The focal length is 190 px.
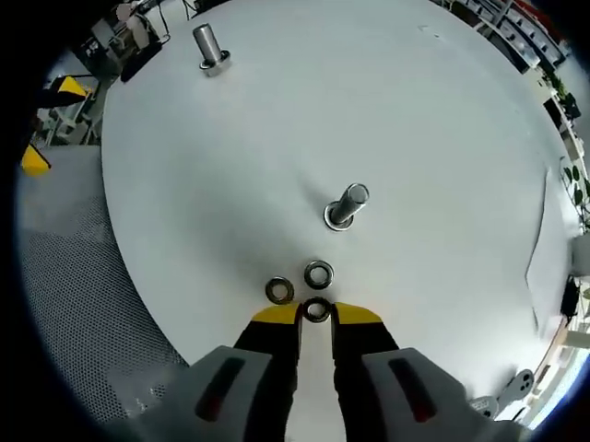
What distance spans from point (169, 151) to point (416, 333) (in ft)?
0.879

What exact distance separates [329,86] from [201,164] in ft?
0.436

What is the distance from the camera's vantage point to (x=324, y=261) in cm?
12.7

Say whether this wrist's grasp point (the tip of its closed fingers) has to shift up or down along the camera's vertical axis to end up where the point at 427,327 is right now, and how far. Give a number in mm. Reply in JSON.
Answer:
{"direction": "down", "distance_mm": 32}

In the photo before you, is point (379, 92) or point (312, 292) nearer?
point (312, 292)

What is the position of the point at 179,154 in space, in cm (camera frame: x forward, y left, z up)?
(14.1, 11.7, 5.9)

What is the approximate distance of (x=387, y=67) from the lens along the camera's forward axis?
0.155 m

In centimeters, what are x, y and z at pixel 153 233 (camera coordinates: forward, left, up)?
(13.1, 13.6, -1.2)

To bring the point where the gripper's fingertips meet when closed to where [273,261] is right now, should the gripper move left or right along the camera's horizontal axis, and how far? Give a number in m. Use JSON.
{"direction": "left", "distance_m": 0.035}

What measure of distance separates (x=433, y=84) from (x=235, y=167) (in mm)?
238

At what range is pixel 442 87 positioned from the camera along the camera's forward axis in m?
0.153

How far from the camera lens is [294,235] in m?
0.130

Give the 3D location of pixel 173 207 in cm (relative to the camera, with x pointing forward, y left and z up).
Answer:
(13.3, 11.2, 1.0)

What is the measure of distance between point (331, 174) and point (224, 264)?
0.327 ft

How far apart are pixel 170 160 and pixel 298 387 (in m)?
0.224

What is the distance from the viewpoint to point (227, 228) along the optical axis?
0.131 meters

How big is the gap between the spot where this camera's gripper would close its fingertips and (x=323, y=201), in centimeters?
6.8

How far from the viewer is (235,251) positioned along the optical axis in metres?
0.128

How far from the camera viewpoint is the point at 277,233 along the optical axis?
13.0cm

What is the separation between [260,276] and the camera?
0.126 metres

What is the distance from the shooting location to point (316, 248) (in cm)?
12.8

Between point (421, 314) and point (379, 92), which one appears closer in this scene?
point (421, 314)

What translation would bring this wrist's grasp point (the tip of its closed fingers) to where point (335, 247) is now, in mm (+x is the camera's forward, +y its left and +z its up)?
(1, -6, 37)

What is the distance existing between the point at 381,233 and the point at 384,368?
94mm
